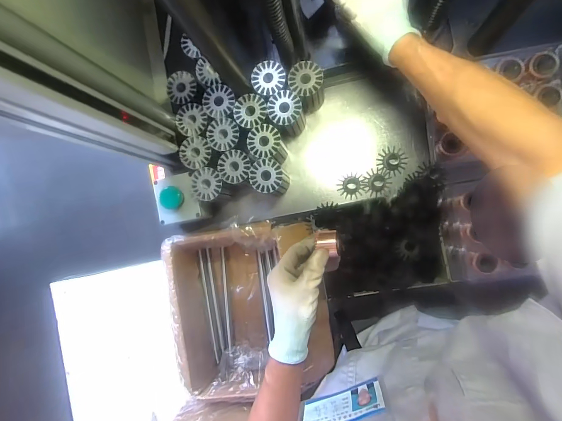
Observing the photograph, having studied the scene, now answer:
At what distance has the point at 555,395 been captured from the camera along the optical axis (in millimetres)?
204

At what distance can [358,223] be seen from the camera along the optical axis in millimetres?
544

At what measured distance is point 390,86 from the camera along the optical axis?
543 millimetres

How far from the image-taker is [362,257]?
21.97 inches

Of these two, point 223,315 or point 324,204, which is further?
point 223,315

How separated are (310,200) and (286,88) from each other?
0.611 feet

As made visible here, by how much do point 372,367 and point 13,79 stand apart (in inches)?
18.72

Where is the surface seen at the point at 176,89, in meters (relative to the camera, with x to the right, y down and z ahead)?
(-0.170, -0.196, 0.528)

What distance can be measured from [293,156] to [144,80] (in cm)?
31.2

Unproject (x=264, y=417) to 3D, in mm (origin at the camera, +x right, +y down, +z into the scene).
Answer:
(-21, 266, 419)

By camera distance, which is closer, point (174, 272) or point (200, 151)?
point (200, 151)

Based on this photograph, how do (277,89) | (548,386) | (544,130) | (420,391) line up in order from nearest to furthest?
(548,386), (544,130), (420,391), (277,89)

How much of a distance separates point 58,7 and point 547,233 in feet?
1.908

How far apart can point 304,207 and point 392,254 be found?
0.169m

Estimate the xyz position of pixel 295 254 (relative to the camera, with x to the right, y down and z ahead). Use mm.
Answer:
(18, 58, 429)

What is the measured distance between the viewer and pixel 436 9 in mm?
455

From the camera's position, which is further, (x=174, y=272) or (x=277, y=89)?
(x=174, y=272)

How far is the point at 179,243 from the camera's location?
591 millimetres

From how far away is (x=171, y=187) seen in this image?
0.536 metres

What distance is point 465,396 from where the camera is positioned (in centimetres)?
26.4

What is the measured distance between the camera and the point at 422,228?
1.732ft

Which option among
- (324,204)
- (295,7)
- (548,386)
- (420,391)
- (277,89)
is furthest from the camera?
(324,204)

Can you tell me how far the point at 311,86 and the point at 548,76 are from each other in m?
0.334
